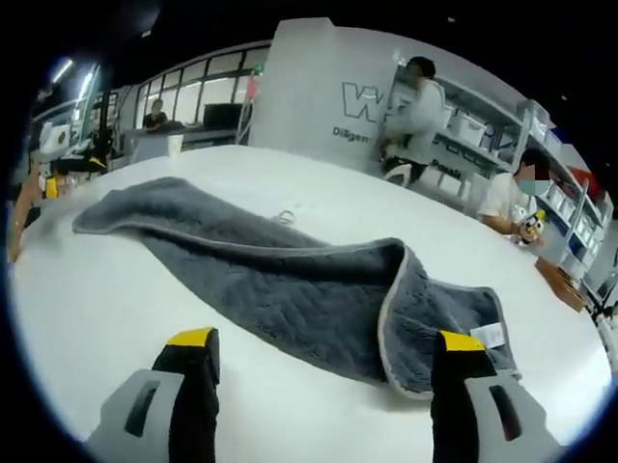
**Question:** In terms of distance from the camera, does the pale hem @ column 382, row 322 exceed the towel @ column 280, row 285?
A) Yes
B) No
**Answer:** B

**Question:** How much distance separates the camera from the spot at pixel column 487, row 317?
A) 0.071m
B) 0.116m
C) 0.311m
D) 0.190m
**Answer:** D

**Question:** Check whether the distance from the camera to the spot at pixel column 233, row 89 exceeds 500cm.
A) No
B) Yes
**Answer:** A

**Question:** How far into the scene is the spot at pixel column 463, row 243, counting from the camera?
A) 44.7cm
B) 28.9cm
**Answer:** A

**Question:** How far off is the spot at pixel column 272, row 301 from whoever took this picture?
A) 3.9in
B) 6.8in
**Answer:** B

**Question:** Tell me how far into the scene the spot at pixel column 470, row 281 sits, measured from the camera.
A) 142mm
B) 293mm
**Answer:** B

